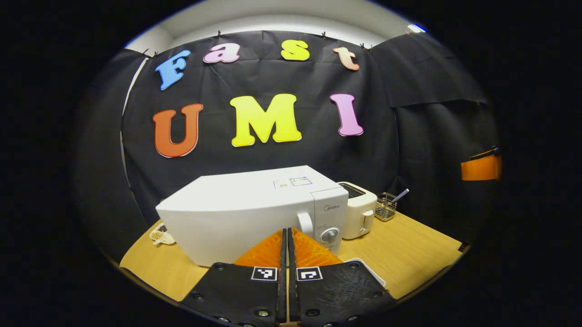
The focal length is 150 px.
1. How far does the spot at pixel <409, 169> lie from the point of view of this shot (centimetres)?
70.0 centimetres.
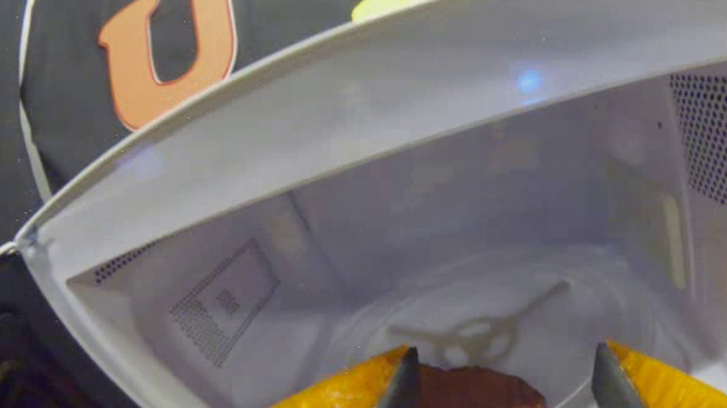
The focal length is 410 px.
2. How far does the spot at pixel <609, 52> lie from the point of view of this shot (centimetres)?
6.4 centimetres.
